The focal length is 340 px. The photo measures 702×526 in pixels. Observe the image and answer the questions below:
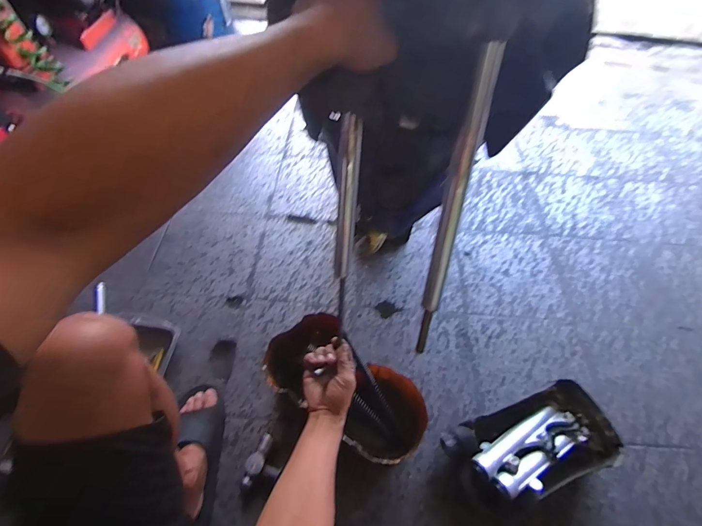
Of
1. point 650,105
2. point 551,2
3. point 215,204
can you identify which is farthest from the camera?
point 650,105

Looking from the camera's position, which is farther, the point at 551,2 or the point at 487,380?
the point at 487,380

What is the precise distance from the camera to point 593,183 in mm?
1230

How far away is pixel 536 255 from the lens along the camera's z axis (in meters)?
1.056

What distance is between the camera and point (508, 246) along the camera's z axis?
3.498ft

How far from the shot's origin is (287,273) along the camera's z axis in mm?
985

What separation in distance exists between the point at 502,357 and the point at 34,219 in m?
0.928

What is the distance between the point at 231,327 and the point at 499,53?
812mm

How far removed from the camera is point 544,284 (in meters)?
0.998

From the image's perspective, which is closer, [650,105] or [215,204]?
[215,204]

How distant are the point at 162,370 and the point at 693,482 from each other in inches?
47.59

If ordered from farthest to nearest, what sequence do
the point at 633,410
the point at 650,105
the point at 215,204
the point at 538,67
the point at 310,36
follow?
the point at 650,105 > the point at 215,204 > the point at 633,410 > the point at 538,67 > the point at 310,36

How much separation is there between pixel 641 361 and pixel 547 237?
416mm

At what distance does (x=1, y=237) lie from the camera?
161mm

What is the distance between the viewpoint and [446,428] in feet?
2.562

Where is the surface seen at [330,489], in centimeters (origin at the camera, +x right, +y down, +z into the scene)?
(-2.9, 32.0, 48.1)

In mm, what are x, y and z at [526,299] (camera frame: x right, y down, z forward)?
(497, 102, 969)

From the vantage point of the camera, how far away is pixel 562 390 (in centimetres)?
78.2

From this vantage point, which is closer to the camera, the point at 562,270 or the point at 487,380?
the point at 487,380

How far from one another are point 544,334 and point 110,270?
4.019 ft

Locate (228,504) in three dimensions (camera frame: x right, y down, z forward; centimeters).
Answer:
(-24.5, 48.4, 68.1)

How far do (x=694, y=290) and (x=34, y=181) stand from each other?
143.7cm

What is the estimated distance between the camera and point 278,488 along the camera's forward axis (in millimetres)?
473
